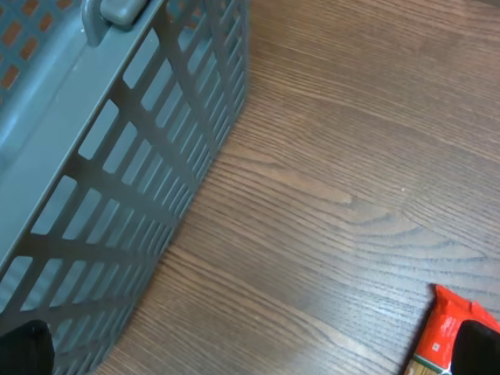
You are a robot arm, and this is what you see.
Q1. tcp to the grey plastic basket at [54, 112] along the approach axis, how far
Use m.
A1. about 0.060 m

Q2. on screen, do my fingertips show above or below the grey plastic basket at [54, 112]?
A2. below

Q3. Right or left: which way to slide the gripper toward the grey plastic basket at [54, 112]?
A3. left

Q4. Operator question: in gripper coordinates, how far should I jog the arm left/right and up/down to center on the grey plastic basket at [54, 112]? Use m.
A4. 0.066 m to the left and 0.045 m up

